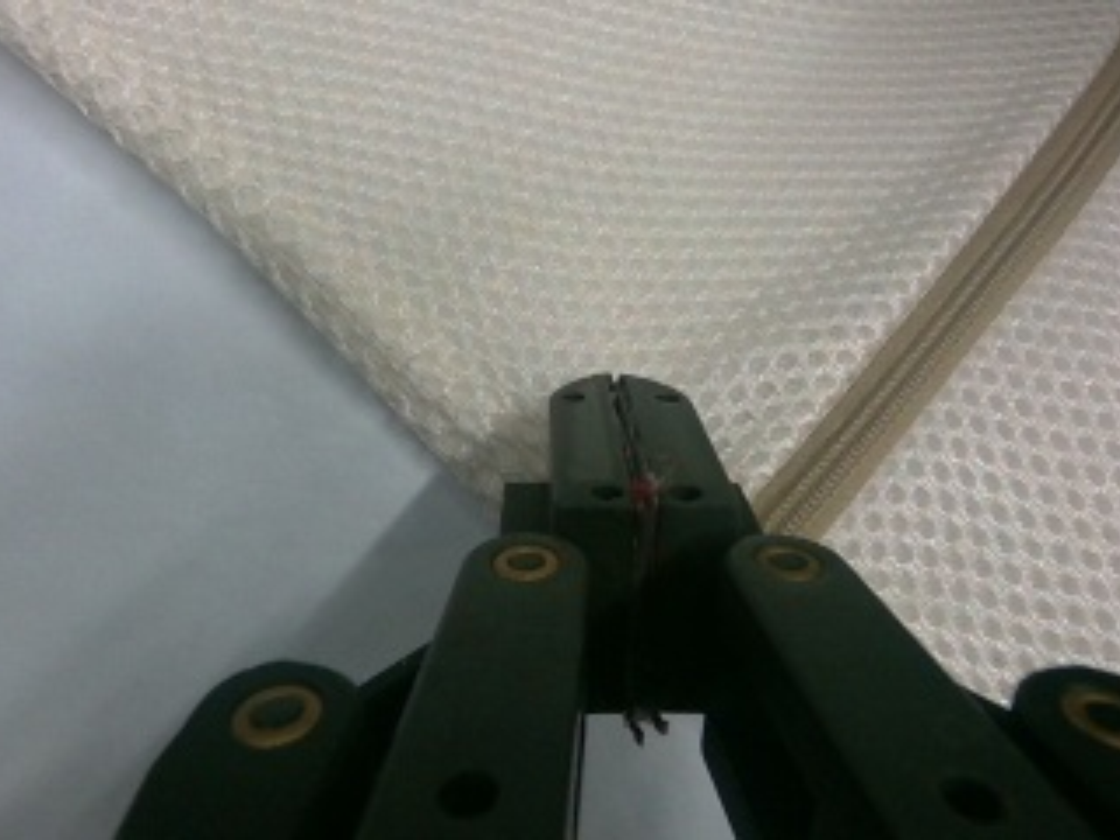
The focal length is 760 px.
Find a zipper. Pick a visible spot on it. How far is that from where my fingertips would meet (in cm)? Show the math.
Where the fingertips would meet: pixel (610, 433), depth ≈ 11.2 cm
Zipper: pixel (803, 498), depth ≈ 10.2 cm
Forward = object depth - fingertip depth = 10.2 - 11.2 = -1.0 cm
Right of the fingertips ≈ 2.5 cm
Down from the fingertips ≈ 0.9 cm
Total distance = √(forward² + right² + down²) = √((-1.0)² + 2.5² + 0.9²) = 2.8 cm
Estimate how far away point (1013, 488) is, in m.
0.12
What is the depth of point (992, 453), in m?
0.12
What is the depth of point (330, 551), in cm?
10.3
